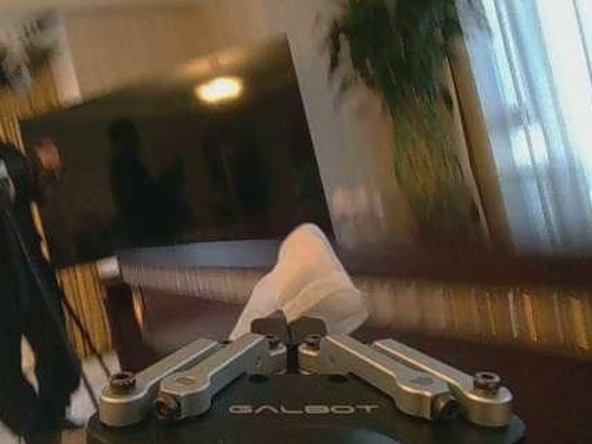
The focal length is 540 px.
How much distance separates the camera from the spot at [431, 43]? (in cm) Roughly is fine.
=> I'd say 219 cm.
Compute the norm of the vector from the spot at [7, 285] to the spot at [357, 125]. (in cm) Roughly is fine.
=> It's about 199 cm.
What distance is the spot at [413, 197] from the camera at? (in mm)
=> Maybe 2335 mm.
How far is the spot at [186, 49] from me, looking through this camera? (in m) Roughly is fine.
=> The camera is 3.51 m from the spot at [186, 49].
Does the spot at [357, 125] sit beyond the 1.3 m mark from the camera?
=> yes
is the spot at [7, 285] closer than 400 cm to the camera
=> yes
